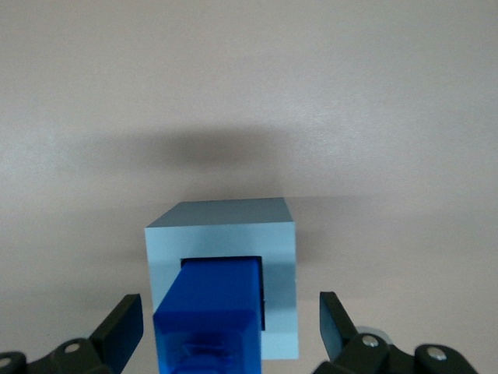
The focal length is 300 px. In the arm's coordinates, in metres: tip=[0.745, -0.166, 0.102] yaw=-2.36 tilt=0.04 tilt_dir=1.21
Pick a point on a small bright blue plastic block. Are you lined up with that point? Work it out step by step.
Small bright blue plastic block: at (208, 315)
Going straight down, the gripper lands at: (233, 290)
Error right in the picture ≈ -0.008 m
Error up in the picture ≈ 0.003 m
Picture right, in the arm's axes = (cos(yaw), sin(yaw)) = (cos(-2.36), sin(-2.36)) = (-0.710, -0.704)
Picture up, in the arm's axes = (-sin(yaw), cos(yaw)) = (0.704, -0.710)
Move = error right × picture right + error up × picture up = -0.008 × (-0.710, -0.704) + 0.003 × (0.704, -0.710) = (0.008, 0.004) m
Goal = tip + move = (0.745, -0.166) + (0.008, 0.004) = (0.753, -0.162) m
Distance to move = √(0.008² + 0.004²) = 0.009 m
Lined up (within 0.02 m)? 0.009 < 0.02, so yes
